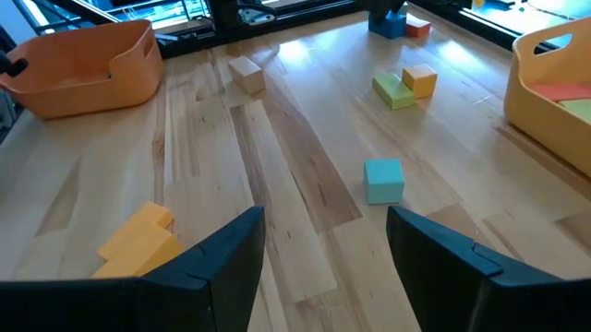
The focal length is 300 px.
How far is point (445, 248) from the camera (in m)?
0.071
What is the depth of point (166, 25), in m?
0.609
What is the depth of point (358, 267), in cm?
22.9
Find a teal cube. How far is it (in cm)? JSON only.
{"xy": [383, 180], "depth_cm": 25.0}
